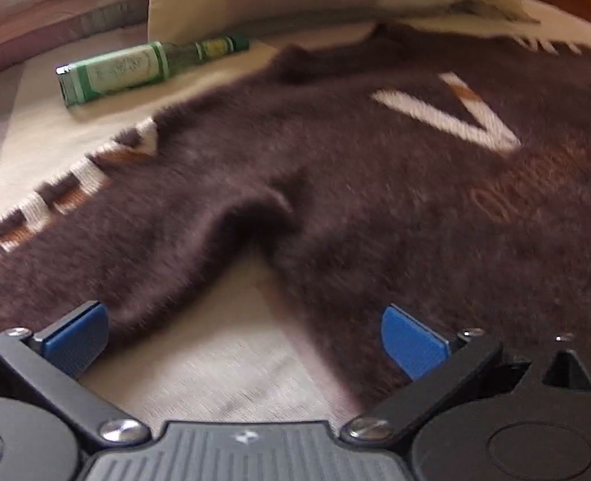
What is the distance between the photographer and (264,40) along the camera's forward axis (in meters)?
0.511

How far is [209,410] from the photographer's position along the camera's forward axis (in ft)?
0.591

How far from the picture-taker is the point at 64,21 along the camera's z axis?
0.572m

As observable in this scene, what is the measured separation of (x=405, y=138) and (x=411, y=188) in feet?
0.200

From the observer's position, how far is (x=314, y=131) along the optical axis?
1.054 ft

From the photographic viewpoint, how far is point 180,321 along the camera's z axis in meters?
0.213

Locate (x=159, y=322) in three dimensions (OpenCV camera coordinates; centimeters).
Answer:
(-6.9, 4.3, 20.8)

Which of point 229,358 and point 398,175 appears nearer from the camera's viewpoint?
point 229,358

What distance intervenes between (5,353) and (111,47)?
613mm

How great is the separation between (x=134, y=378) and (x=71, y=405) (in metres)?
0.136

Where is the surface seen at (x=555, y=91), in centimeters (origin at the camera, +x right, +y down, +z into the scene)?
(27.4, -14.4, 35.7)

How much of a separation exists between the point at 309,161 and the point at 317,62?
0.160m

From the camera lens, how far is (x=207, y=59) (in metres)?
0.469

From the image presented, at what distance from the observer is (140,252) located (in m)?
0.235

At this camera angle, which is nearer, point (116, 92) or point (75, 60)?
point (116, 92)

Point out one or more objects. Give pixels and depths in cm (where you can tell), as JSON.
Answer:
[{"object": "fuzzy dark brown sweater", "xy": [364, 193], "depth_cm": 26.9}, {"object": "green glass bottle", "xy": [136, 70]}]

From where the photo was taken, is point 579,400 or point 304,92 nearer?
point 579,400

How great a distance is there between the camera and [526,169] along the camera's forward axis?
28.3 cm
